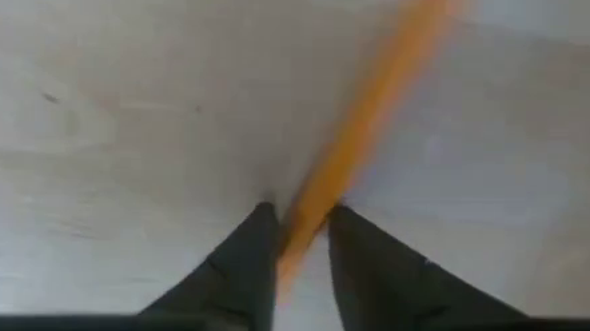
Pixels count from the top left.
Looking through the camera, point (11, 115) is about 9 centimetres away.
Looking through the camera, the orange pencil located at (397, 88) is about 9 centimetres away.
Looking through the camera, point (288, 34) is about 8 centimetres away.
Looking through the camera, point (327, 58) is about 9 centimetres away.
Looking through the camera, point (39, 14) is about 8 centimetres away.
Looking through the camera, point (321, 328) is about 12 centimetres away.
